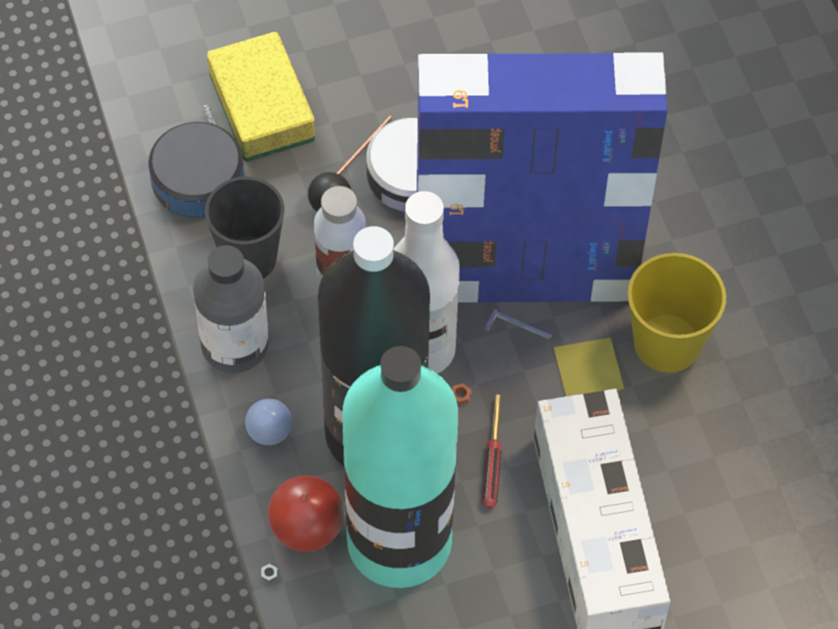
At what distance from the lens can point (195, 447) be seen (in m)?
2.958

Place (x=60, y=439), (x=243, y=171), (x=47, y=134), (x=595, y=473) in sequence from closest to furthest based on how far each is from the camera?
(x=595, y=473)
(x=243, y=171)
(x=60, y=439)
(x=47, y=134)

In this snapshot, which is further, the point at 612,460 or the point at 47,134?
the point at 47,134

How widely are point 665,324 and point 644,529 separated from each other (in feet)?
0.795

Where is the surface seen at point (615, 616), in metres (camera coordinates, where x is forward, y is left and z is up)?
(2.012, -0.158, -0.242)

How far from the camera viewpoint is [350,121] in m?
2.316

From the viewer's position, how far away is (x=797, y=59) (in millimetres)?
2355

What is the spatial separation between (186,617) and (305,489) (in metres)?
0.827

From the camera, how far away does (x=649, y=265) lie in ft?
7.047

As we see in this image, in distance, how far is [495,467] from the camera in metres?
2.129

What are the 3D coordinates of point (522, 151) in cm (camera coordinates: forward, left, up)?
(201.1, -8.3, 13.1)

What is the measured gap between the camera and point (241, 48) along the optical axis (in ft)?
7.585

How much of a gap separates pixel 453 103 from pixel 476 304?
30.2cm

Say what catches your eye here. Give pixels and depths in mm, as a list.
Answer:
- hex key [514,321]: 2208 mm
- sponge [261,96]: 2286 mm

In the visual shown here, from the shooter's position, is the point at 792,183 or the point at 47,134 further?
the point at 47,134

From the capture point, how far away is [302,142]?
2299 millimetres

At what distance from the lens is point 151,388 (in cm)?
299.6

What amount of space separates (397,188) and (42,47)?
3.699ft
